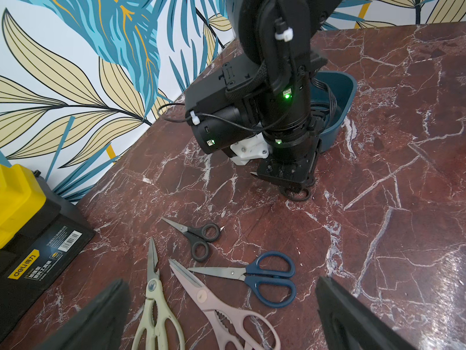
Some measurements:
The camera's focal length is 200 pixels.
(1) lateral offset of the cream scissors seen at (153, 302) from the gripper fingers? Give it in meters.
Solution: 0.11 meters to the left.
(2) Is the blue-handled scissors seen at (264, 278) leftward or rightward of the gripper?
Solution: Right.
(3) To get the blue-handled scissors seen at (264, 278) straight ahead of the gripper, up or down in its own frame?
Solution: Down.
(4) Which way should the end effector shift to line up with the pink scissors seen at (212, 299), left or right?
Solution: Left.
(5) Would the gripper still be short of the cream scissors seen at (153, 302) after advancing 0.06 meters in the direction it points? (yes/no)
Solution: Yes.
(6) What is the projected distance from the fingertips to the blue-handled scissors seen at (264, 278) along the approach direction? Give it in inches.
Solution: 5 inches.
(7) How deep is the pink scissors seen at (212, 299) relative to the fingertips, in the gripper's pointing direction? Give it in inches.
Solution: 4 inches.
